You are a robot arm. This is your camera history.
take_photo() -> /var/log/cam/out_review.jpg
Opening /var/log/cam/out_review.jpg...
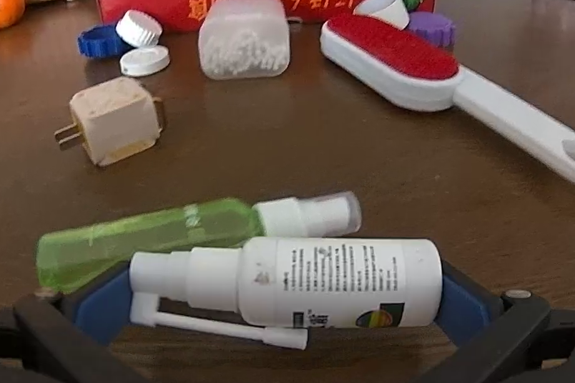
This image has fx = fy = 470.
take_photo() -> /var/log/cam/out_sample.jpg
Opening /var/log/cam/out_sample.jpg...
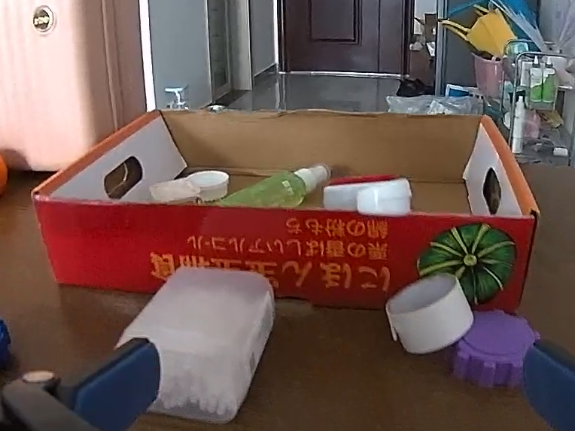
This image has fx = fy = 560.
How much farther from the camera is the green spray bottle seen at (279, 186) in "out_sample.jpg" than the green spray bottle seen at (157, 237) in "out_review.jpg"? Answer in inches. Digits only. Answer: 11.6
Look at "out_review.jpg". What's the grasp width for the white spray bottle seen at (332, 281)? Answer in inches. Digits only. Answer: 1.2
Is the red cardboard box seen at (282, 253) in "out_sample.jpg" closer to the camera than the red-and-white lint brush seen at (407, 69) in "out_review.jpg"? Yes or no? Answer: No
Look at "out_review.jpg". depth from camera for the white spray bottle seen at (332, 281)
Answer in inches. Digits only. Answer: 4.8
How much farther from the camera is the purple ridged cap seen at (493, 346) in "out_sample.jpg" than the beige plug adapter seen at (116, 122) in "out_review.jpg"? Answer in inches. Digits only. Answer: 1.6
